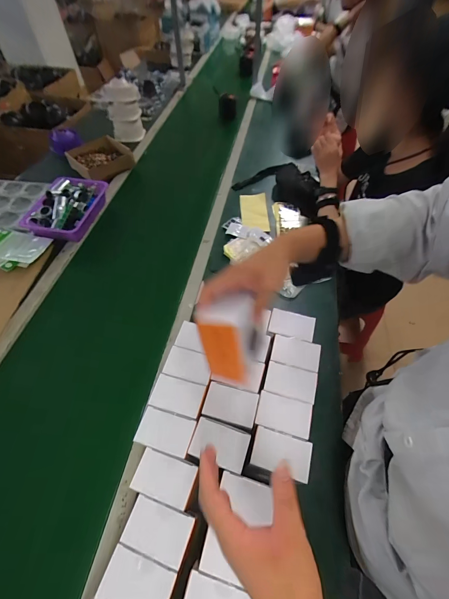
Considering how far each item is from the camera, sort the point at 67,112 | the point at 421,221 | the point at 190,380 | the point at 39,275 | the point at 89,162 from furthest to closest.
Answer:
the point at 67,112
the point at 89,162
the point at 39,275
the point at 190,380
the point at 421,221

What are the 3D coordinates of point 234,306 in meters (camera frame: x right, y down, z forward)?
(0.013, 0.009, 0.377)

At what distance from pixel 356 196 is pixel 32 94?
238.5 centimetres

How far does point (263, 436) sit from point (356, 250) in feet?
1.15

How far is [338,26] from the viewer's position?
171.0 centimetres

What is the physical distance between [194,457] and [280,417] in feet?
0.56

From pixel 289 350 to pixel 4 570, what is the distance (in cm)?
102.3

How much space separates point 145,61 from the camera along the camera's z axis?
2.12m

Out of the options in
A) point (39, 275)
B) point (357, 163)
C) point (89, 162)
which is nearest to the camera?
point (39, 275)

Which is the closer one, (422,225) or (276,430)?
(422,225)

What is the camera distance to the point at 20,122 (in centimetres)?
164.8

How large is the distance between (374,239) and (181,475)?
47.5cm

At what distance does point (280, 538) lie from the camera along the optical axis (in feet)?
0.78

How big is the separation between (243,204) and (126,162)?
1.898ft

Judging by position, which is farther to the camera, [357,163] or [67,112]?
[67,112]

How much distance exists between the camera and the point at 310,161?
1.15 m

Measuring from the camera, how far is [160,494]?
445 millimetres

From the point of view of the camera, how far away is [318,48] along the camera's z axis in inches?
65.05

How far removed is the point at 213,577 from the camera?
391 millimetres

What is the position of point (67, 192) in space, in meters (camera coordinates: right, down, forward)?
(-0.551, -0.377, 0.966)

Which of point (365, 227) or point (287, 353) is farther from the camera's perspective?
point (287, 353)

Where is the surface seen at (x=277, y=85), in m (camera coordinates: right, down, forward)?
(0.339, -1.371, 1.762)

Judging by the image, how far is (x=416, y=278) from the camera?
422mm
